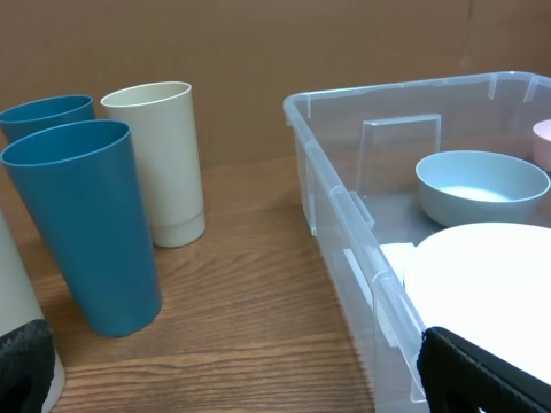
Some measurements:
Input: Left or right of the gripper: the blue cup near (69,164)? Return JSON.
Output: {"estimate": "left"}
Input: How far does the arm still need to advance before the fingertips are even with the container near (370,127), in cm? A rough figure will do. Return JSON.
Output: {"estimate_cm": 36}
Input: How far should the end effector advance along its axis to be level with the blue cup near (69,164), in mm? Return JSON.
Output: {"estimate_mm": 148}
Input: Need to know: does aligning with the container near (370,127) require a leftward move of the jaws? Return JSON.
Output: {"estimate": false}
